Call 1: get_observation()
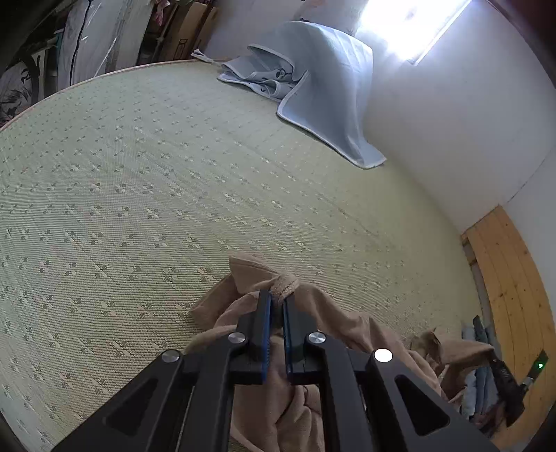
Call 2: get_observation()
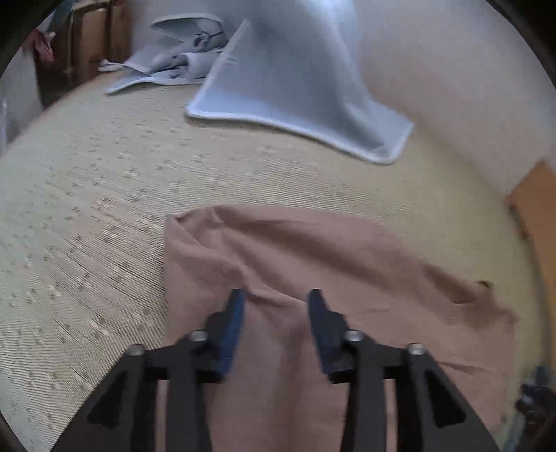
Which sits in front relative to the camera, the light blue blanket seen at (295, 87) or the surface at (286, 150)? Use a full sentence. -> When the light blue blanket seen at (295, 87) and the surface at (286, 150) are compared by distance to the camera, the closer is the surface at (286, 150).
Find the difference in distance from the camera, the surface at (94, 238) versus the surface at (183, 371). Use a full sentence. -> The difference in camera distance, the surface at (94, 238) minus the surface at (183, 371), is 0.080 metres.
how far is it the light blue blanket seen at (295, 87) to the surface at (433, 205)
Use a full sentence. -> The real-world distance between the light blue blanket seen at (295, 87) and the surface at (433, 205) is approximately 0.313 metres.
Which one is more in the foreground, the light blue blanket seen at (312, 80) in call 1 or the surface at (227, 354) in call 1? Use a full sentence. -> Of the light blue blanket seen at (312, 80) in call 1 and the surface at (227, 354) in call 1, the shallower in depth is the surface at (227, 354) in call 1.
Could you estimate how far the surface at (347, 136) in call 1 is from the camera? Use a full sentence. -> The distance from the camera to the surface at (347, 136) in call 1 comes out to 0.643 metres.
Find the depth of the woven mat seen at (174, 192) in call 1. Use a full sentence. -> The distance from the camera to the woven mat seen at (174, 192) in call 1 comes out to 0.255 metres.
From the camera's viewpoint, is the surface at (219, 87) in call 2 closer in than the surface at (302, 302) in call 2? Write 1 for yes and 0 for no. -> 0
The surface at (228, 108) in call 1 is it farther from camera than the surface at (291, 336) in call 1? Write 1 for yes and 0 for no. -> 1
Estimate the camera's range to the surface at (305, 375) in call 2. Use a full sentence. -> From the lens, the surface at (305, 375) in call 2 is about 0.119 metres away.
